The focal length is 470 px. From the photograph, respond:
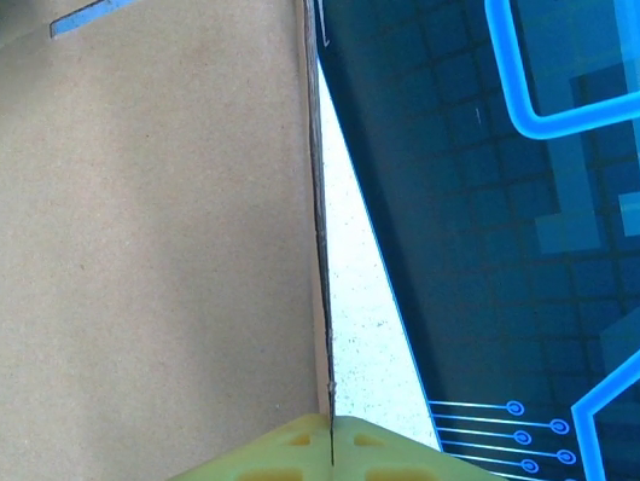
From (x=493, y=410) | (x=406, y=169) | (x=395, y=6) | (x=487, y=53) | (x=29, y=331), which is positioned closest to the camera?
(x=29, y=331)

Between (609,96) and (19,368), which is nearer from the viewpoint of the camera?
(19,368)

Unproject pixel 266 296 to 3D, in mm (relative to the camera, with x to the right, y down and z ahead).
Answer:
(-15, 16, 136)

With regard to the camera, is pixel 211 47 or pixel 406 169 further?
pixel 406 169

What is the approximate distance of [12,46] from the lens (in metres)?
0.194

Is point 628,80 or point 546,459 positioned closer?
point 628,80

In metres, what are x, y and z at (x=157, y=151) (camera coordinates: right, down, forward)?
(-0.052, -0.029, 0.155)

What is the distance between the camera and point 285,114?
0.137 m

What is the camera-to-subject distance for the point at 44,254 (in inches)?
6.91

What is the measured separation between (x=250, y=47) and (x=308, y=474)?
0.399ft

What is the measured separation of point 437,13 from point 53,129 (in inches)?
12.34

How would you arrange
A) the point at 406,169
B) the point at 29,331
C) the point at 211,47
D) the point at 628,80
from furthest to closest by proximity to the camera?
the point at 406,169 > the point at 628,80 > the point at 29,331 > the point at 211,47

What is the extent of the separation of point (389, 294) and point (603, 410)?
222mm

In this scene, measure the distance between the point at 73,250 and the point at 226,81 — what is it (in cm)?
8.2

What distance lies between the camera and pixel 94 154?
0.168 metres

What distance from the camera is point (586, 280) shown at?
1.279ft

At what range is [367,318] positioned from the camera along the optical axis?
437 mm

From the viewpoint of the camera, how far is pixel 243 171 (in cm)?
14.2

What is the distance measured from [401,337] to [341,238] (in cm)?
13.2

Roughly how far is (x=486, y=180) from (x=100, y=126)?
32.5 centimetres

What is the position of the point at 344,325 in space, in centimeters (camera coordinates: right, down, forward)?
(2.2, 7.4, 40.7)

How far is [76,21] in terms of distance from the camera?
6.93 inches

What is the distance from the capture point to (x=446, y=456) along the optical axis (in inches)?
2.75
